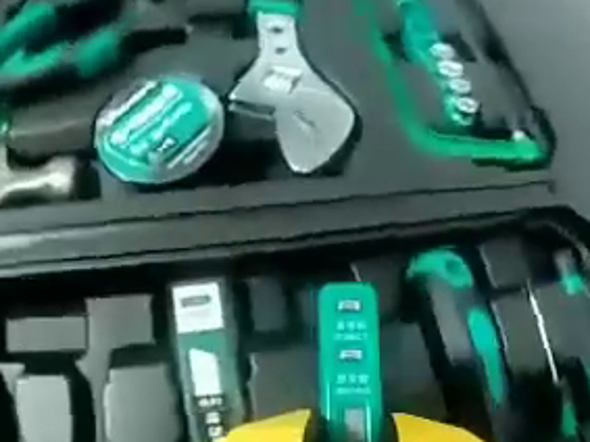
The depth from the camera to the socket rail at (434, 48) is 21.6 cm.
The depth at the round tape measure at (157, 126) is 17.1 cm.
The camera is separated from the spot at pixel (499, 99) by 21.0 cm.
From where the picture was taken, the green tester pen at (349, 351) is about 12.7 cm away.
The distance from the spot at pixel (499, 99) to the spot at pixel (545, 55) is 10.1 cm.
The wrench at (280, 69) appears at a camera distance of 19.4 cm.
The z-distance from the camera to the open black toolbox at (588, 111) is 24.5 cm.
